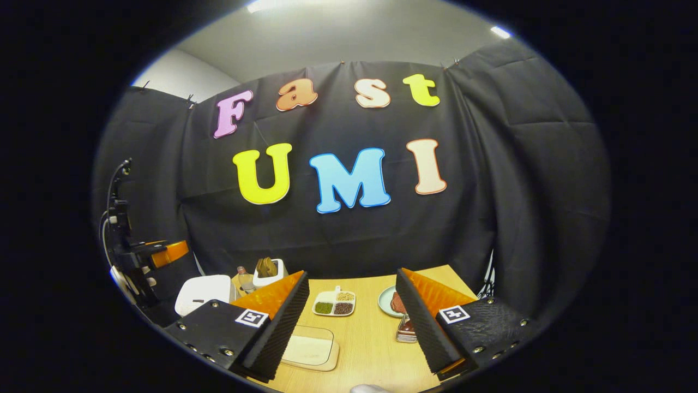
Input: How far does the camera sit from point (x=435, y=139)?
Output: About 79.1 centimetres.
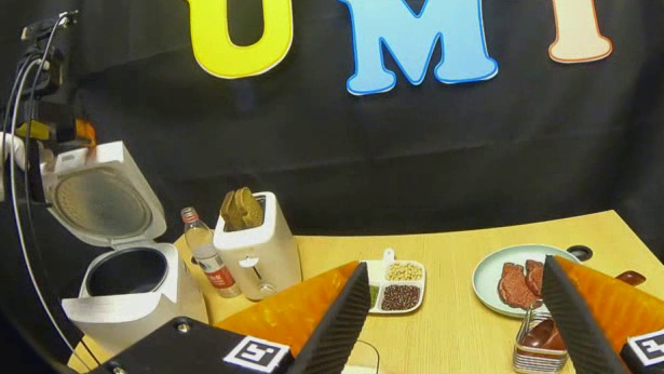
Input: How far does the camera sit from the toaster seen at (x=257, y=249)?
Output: About 58.5 centimetres.
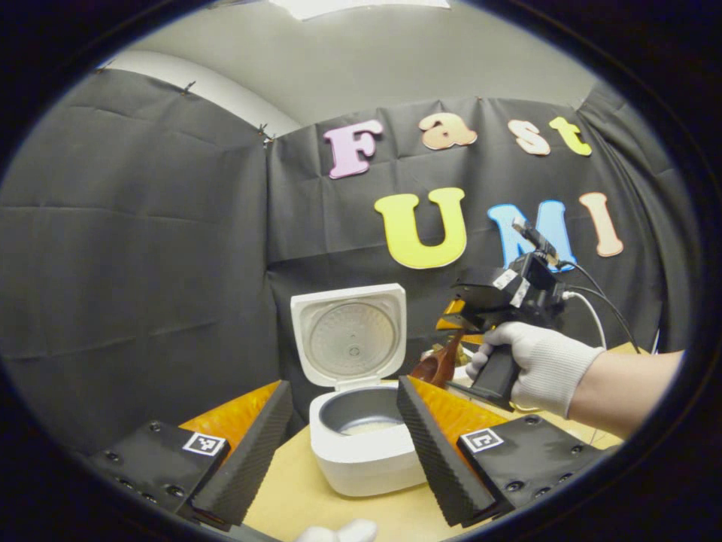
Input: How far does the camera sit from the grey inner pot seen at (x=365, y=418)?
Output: About 50.9 centimetres.
